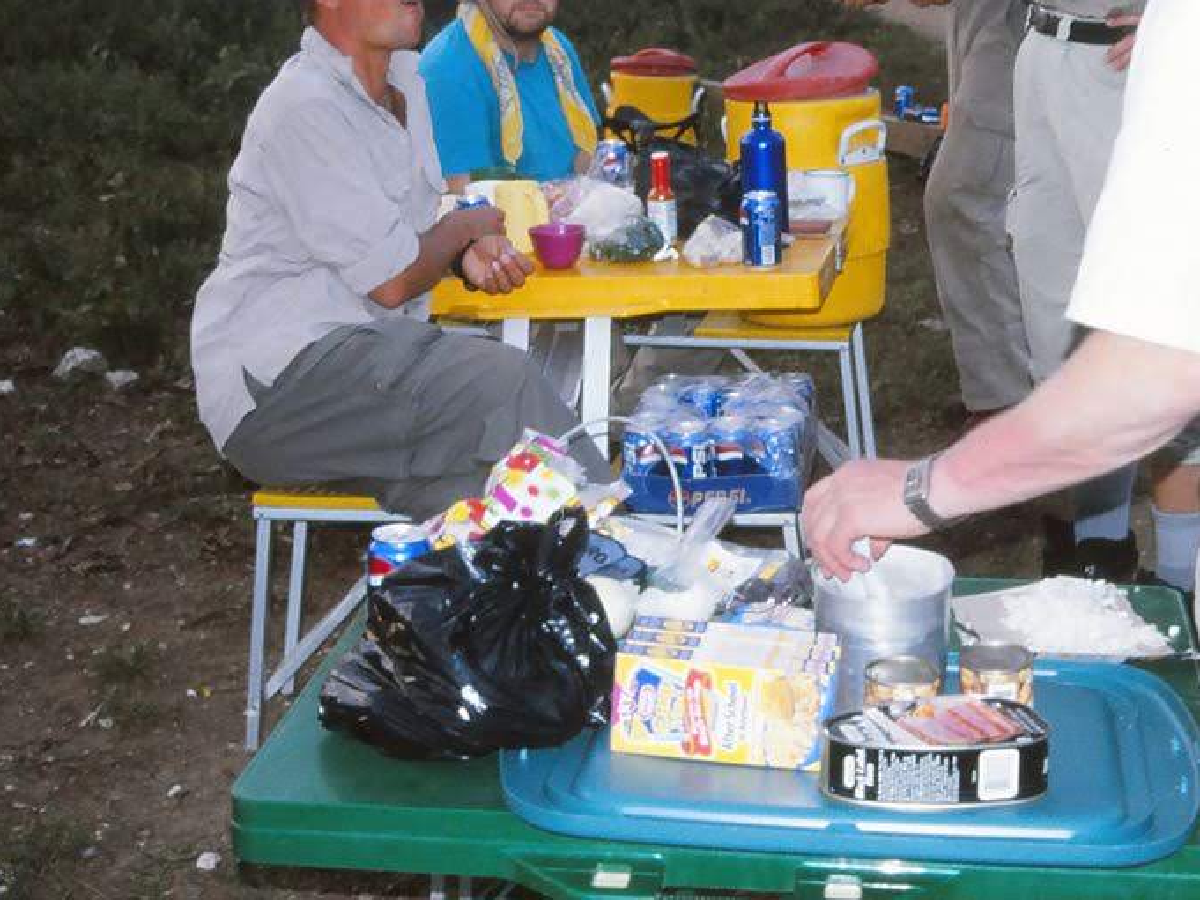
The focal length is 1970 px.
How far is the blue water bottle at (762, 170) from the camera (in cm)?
450.4
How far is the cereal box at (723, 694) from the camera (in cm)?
231.8
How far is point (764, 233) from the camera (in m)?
4.395
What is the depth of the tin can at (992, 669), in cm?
240.0
